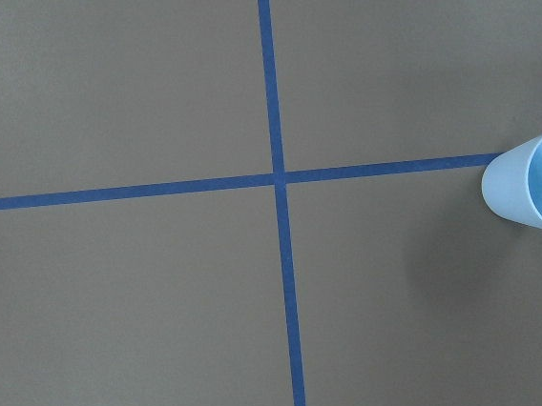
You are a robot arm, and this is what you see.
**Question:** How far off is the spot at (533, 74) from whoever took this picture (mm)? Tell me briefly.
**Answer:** Somewhere near 387 mm.

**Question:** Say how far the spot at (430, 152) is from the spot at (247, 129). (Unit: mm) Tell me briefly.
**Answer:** Somewhere around 159 mm.

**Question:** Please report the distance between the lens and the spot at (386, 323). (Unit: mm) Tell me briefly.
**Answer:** Its depth is about 380 mm.

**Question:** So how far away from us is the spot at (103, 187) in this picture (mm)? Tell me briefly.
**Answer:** Approximately 379 mm.

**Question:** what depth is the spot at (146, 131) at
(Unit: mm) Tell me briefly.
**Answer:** Depth: 380 mm.

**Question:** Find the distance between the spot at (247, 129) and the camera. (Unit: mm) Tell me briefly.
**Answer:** I'd say 381 mm.

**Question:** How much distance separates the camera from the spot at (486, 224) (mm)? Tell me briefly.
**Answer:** It's about 384 mm away.

